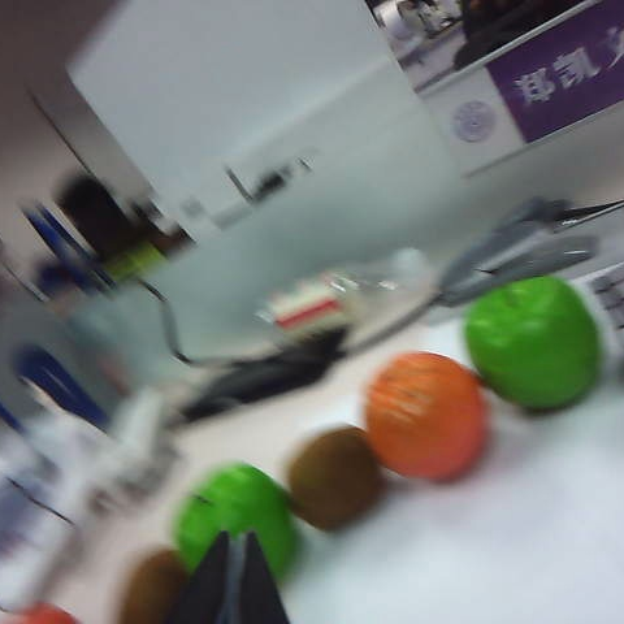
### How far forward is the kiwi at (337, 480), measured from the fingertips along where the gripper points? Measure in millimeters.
207 mm

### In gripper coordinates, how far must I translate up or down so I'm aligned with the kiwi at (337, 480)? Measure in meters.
0.212 m down

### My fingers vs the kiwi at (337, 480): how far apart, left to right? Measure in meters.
0.035 m to the right

